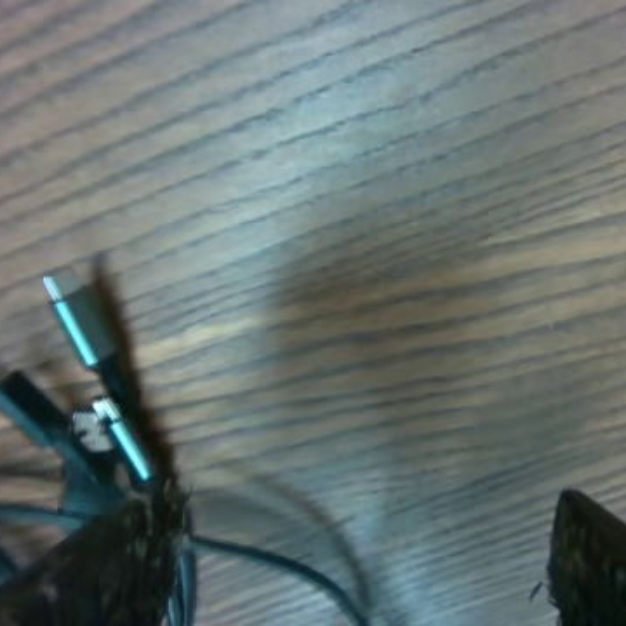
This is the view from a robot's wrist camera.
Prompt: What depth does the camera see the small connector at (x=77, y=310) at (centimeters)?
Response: 17.0 cm

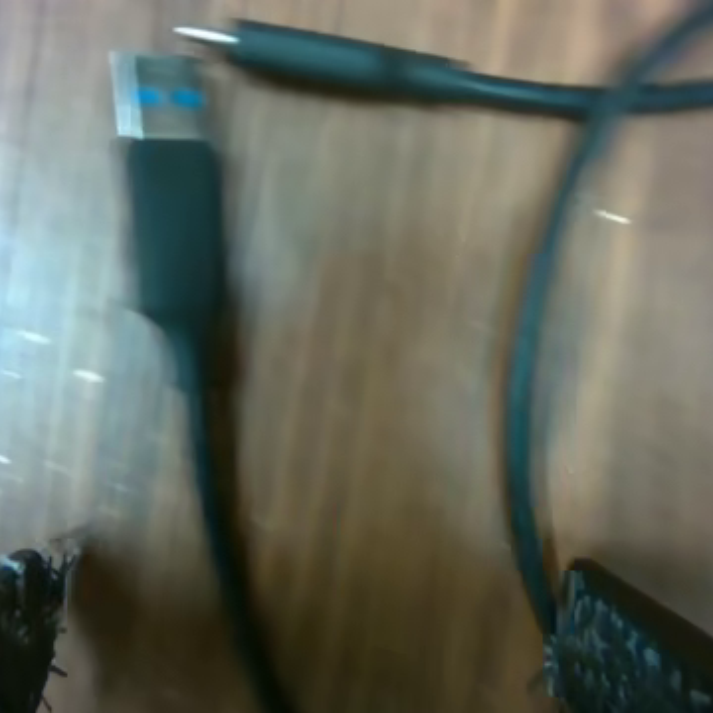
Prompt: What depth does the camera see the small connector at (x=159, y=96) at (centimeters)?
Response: 10.0 cm

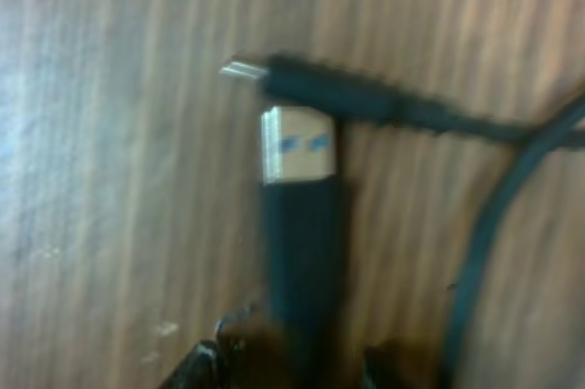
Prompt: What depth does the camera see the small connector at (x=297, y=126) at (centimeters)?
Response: 9.2 cm

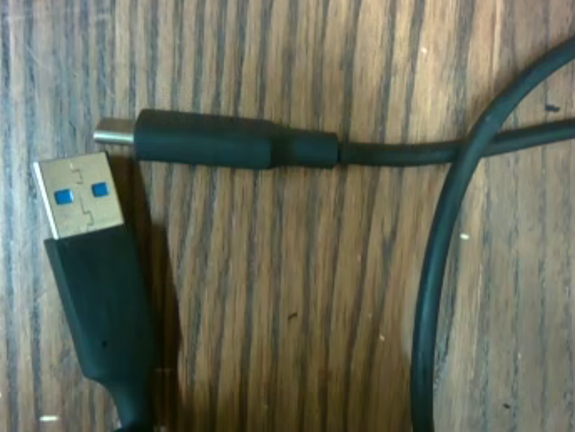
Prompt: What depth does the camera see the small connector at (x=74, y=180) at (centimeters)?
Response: 9.3 cm

